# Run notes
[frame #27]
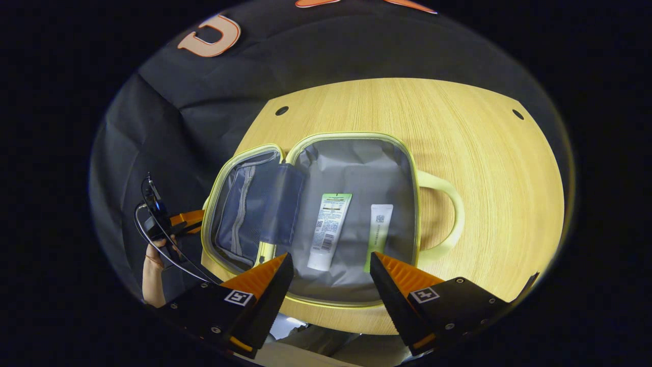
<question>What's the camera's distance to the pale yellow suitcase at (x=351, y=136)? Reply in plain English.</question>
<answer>10.9 inches or so.</answer>
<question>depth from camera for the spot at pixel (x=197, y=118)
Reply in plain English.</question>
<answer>21.0 inches or so.</answer>
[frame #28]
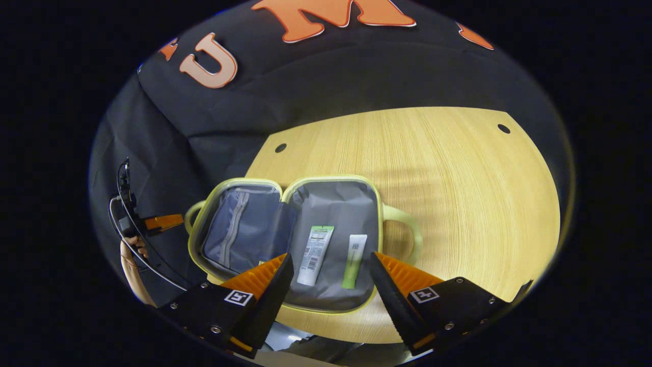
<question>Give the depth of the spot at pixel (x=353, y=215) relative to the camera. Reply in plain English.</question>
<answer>Maybe 13.8 inches.</answer>
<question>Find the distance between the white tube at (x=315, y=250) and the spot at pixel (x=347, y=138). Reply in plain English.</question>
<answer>The distance is about 16.0 inches.</answer>
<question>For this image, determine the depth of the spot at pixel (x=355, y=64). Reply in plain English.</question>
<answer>It's about 13.9 inches away.</answer>
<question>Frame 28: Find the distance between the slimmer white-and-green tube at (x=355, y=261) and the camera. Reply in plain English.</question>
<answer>I'd say 11.0 inches.</answer>
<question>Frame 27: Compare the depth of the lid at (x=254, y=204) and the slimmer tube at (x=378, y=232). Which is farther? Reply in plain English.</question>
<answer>That's the lid.</answer>
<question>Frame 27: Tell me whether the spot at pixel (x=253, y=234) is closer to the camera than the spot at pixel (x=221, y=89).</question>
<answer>yes</answer>
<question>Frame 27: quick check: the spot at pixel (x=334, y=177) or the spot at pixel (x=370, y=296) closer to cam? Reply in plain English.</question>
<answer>the spot at pixel (x=370, y=296)</answer>
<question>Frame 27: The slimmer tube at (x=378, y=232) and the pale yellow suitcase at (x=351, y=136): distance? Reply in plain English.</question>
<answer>I'd say 7.4 inches.</answer>
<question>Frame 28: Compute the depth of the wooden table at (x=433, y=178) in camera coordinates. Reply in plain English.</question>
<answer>About 13.1 inches from the camera.</answer>
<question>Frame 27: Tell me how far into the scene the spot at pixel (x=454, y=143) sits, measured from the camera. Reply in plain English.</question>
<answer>Around 10.6 inches.</answer>
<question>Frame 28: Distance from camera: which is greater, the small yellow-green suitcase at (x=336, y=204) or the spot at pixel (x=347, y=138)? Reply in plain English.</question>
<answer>Probably the spot at pixel (x=347, y=138).</answer>
